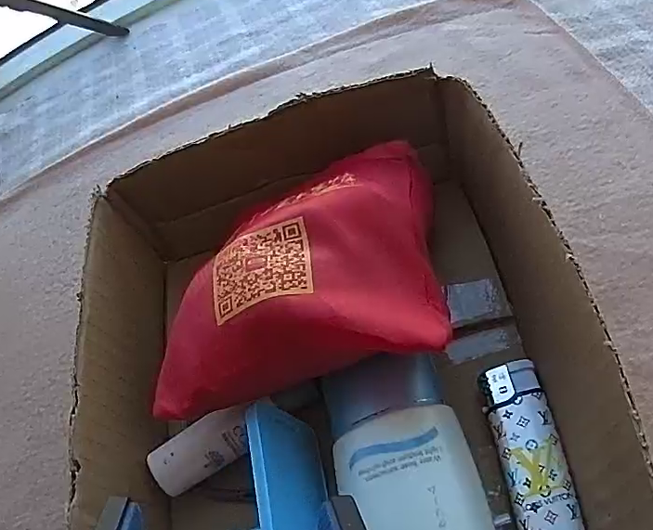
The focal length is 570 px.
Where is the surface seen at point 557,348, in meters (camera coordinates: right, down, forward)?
(0.080, 0.025, 0.184)

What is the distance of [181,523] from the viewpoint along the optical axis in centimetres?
20.9

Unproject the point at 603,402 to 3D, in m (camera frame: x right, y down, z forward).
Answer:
(0.083, 0.036, 0.152)

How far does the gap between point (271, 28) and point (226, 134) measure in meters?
0.213

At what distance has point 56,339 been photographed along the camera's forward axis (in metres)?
0.291

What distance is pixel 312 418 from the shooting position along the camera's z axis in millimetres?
223

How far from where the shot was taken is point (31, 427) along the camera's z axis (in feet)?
0.859

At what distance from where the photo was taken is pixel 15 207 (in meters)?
0.376

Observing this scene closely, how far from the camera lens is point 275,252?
0.637ft

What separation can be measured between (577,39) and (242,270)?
0.897 ft

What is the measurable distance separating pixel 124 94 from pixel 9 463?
29.6 centimetres

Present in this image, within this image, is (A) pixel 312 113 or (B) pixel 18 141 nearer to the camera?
(A) pixel 312 113

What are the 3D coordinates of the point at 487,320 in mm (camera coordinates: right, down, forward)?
(66, 21, 227)

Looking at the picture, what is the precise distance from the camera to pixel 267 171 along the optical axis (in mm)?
259

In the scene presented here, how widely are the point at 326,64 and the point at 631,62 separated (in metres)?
0.196

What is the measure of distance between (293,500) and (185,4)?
46.3cm

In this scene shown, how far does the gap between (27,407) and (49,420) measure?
2.0cm

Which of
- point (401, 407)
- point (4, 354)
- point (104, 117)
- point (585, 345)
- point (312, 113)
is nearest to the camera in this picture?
point (585, 345)

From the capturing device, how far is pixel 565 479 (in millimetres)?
172

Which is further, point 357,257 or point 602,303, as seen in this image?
point 602,303

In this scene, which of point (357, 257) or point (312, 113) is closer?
point (357, 257)

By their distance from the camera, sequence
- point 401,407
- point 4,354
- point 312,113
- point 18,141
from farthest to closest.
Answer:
point 18,141 → point 4,354 → point 312,113 → point 401,407

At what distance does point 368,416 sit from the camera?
18.8 centimetres
